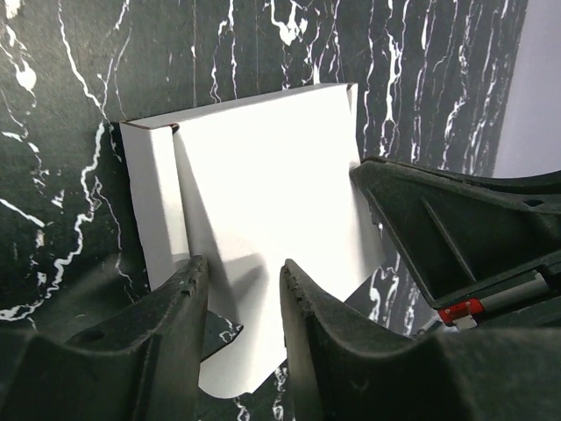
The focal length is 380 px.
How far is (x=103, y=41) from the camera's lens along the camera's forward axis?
13.1 cm

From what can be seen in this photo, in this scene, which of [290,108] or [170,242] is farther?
[290,108]

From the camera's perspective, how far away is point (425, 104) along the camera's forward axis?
1.203 feet

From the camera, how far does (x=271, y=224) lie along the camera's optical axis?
0.161 metres

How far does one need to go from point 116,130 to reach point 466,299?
0.180 meters

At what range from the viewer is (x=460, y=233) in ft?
0.642

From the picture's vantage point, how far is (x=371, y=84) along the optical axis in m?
0.283

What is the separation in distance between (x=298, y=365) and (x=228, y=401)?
17.2 centimetres

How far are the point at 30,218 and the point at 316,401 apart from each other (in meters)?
0.113

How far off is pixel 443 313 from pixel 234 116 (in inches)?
5.68

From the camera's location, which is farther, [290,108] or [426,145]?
[426,145]

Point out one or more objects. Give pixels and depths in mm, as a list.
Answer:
- paper box (259, 202): 156 mm

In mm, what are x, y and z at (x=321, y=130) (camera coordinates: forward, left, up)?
(190, -20, 39)

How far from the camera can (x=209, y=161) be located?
137mm

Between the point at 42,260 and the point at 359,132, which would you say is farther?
the point at 359,132

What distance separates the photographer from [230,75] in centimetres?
17.9

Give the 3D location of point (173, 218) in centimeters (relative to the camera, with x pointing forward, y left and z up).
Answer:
(13.6, 3.9, -0.3)

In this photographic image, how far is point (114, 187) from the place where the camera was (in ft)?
0.478
